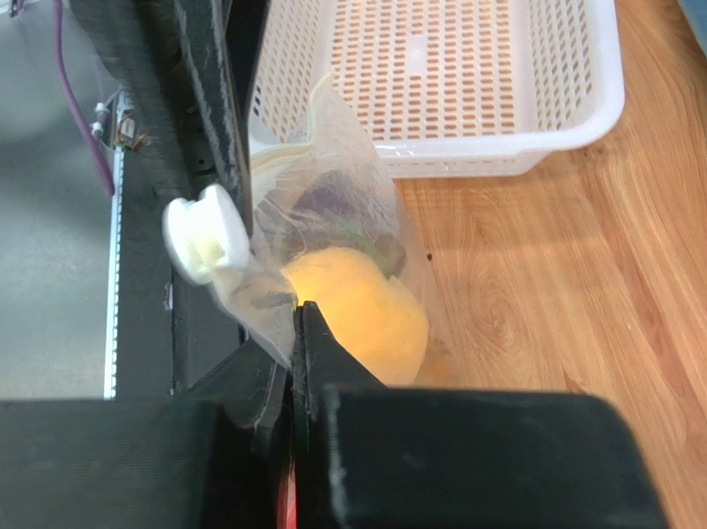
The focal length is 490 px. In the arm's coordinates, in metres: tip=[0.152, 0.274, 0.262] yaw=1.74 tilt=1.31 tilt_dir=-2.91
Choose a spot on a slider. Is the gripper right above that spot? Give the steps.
Slider: pixel (207, 237)
Spot straight below the gripper: (290, 310)
Gap right in the image ≈ 0.000 m
Gap up in the image ≈ -0.006 m (measured in the arm's xy plane; from this camera angle, the point appears above the landing spot)
Image right, in the arm's axes = (cos(yaw), sin(yaw)) = (cos(1.74), sin(1.74)) = (-0.168, 0.986)
Image up, in the arm's axes = (-sin(yaw), cos(yaw)) = (-0.986, -0.168)
Move = gap right * image right + gap up * image up = 0.000 * (-0.168, 0.986) + (-0.006) * (-0.986, -0.168) = (0.006, 0.001) m
New position = tip + move = (0.152, 0.274) + (0.006, 0.001) = (0.158, 0.275) m
Distance to move = sqrt(0.006^2 + 0.001^2) = 0.006 m
Lined up (within 0.02 m)? 0.006 < 0.02, so yes
